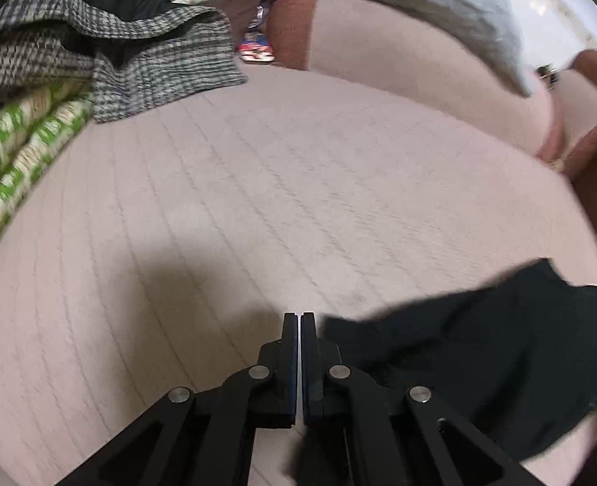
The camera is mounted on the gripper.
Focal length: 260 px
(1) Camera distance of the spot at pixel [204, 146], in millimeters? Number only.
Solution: 243
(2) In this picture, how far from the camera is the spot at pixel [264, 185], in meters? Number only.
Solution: 0.221
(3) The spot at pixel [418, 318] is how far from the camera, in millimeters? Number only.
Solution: 159
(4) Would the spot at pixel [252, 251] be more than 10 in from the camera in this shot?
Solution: No
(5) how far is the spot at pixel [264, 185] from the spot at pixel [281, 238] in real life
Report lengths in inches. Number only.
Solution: 2.3
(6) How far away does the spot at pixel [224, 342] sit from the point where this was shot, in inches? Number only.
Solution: 5.7
